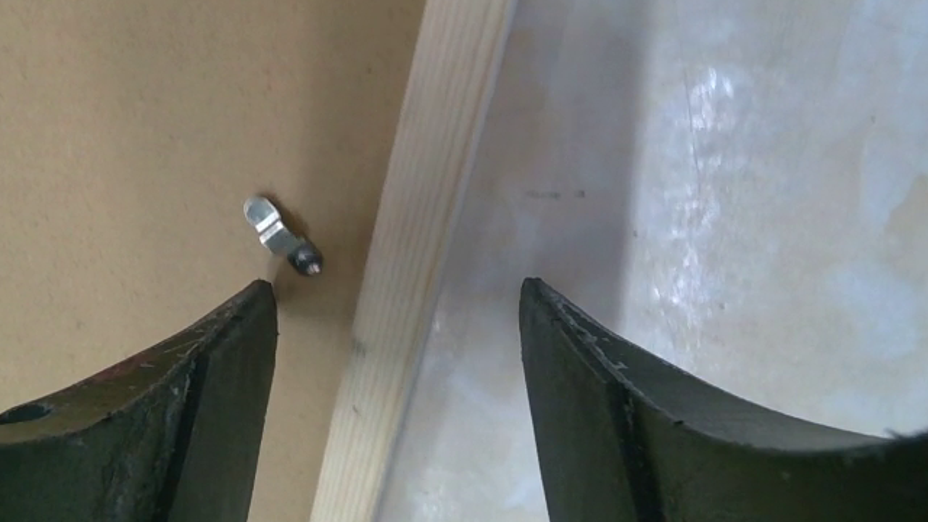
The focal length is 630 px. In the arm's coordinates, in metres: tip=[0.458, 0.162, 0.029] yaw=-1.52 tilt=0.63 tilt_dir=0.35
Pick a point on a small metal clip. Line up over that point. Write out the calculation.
Small metal clip: pixel (289, 245)
Where the gripper would land: (405, 280)
Offset right in the image ≈ -0.030 m
Offset up in the image ≈ 0.008 m
Image right, in the arm's axes = (cos(yaw), sin(yaw)) = (cos(-1.52), sin(-1.52)) = (0.051, -0.999)
Image up, in the arm's axes = (-sin(yaw), cos(yaw)) = (0.999, 0.051)
Move = offset right × image right + offset up × image up = -0.030 × (0.051, -0.999) + 0.008 × (0.999, 0.051) = (0.006, 0.030) m
Goal = tip + move = (0.458, 0.162) + (0.006, 0.030) = (0.464, 0.192) m
Distance to move = √(0.006² + 0.030²) = 0.031 m
Lined up already (within 0.02 m)? 0.031 ≥ 0.02, so no
